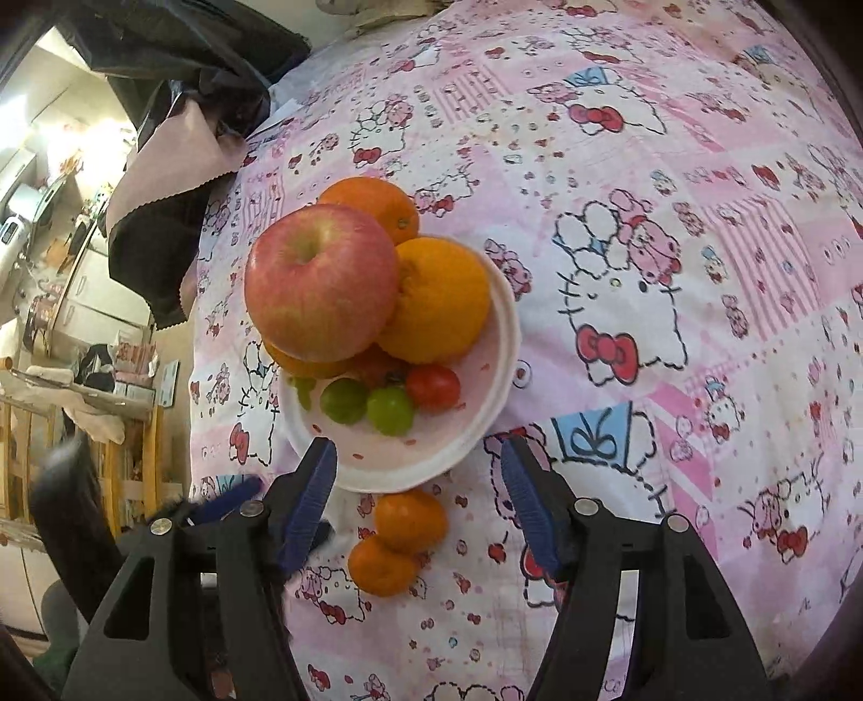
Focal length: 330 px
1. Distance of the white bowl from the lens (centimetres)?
21.9 centimetres
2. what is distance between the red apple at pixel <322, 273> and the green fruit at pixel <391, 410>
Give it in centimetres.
10.8 centimetres
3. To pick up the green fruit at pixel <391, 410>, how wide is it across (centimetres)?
3.1 centimetres
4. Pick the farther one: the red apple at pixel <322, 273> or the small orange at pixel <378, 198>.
the small orange
